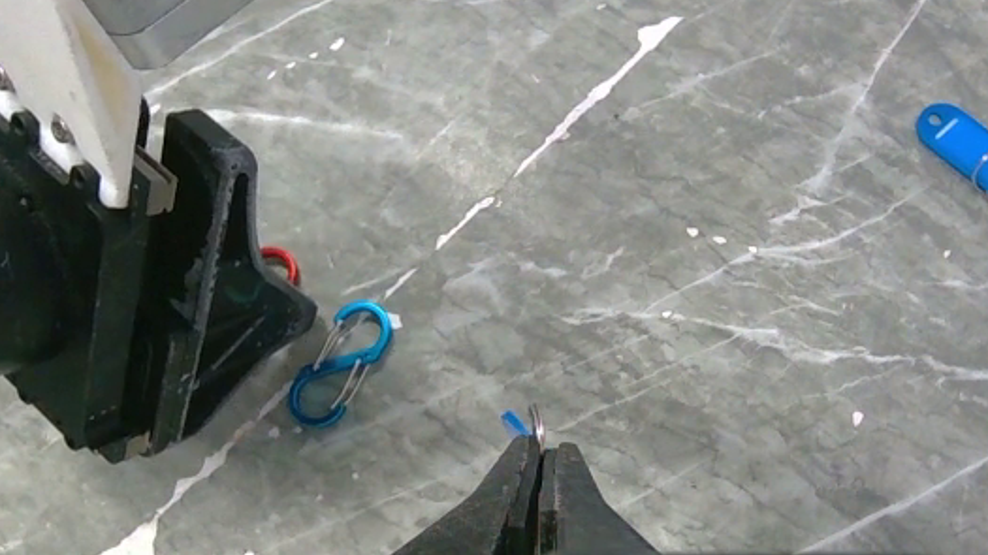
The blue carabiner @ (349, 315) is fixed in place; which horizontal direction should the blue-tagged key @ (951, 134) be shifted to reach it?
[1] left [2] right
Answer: [1] left
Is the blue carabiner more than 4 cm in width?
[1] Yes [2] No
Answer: [2] No
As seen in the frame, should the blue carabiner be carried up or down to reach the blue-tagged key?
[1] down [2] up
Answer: [2] up
